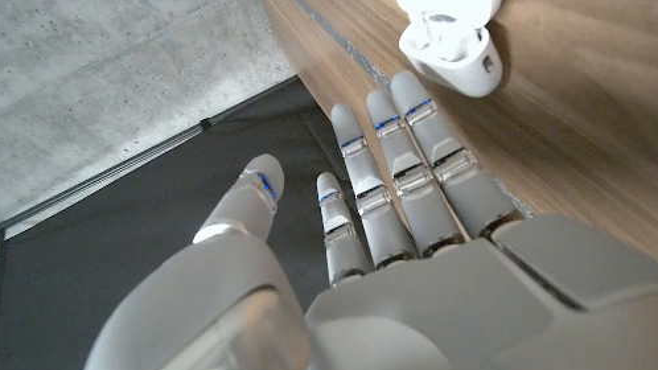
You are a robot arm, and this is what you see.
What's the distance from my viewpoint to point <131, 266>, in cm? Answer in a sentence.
Point <131, 266> sits about 60.0 cm away.
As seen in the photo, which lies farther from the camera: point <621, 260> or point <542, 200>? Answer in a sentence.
I'd go with point <542, 200>.
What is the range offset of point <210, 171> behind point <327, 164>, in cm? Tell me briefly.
8.9 cm.
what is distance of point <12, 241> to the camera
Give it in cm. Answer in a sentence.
It's 74.6 cm away.
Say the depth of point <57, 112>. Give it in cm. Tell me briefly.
Estimated at 65.9 cm.
